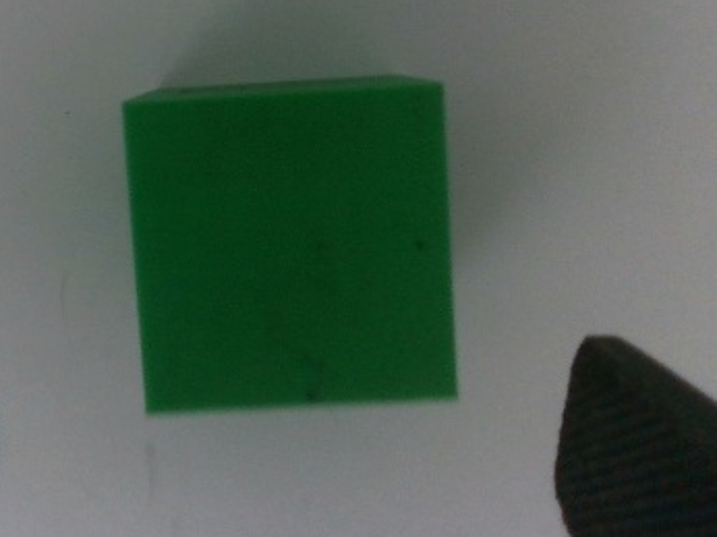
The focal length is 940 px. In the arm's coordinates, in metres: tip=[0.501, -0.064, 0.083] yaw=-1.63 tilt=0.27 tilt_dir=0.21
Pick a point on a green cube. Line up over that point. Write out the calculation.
Green cube: pixel (291, 247)
Spot straight below the gripper: (280, 342)
Offset right in the image ≈ 0.001 m
Offset up in the image ≈ 0.016 m
Image right, in the arm's axes = (cos(yaw), sin(yaw)) = (cos(-1.63), sin(-1.63)) = (-0.059, -0.998)
Image up, in the arm's axes = (-sin(yaw), cos(yaw)) = (0.998, -0.059)
Move = offset right · image right + offset up · image up = 0.001 · (-0.059, -0.998) + 0.016 · (0.998, -0.059) = (0.016, -0.002) m
Goal = tip + move = (0.501, -0.064) + (0.016, -0.002) = (0.517, -0.066) m
Length of the move = √(0.016² + (-0.002)²) = 0.016 m
Lined up before the move (within 0.02 m)? 0.016 < 0.02, so yes
